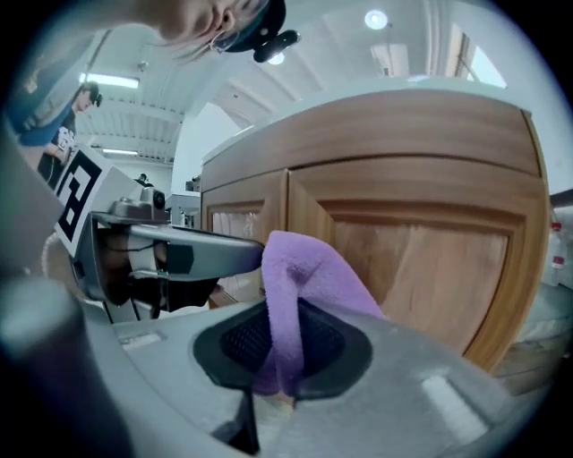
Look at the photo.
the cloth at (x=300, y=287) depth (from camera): 10 centimeters.
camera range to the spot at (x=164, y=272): 7 centimeters.
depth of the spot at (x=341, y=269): 9 centimeters.
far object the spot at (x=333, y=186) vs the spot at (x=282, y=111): The spot at (x=282, y=111).
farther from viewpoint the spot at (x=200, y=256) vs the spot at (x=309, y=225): The spot at (x=309, y=225).
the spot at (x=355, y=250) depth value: 11 centimeters.
